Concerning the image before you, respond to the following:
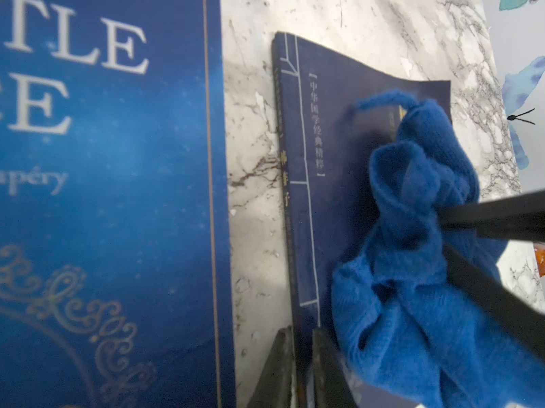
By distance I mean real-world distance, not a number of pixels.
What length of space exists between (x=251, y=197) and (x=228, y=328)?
1.83 inches

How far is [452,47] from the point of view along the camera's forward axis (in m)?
0.23

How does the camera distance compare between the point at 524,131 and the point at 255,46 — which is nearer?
the point at 255,46

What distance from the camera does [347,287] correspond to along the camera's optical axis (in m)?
0.09

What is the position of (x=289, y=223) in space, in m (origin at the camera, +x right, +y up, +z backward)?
(0.008, -0.008, -0.098)

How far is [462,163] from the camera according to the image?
10.0cm

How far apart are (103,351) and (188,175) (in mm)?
52

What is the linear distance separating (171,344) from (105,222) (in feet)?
0.13

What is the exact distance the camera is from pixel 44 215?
2.64 inches

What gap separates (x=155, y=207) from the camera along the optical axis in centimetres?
7.7

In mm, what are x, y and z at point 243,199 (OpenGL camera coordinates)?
(-12, 2, -96)

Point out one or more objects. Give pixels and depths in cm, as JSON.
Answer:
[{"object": "cloth", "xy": [408, 247], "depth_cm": 9.1}]

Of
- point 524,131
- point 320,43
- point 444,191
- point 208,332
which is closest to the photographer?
point 208,332

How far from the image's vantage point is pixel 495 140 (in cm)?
25.7

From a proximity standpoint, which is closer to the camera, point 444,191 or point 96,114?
point 96,114

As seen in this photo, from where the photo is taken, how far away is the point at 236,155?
97 millimetres

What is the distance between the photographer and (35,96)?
2.72 inches

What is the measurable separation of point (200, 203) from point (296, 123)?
5.3cm
